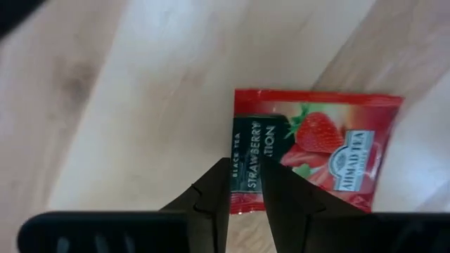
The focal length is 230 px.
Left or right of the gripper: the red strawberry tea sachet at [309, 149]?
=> Right.
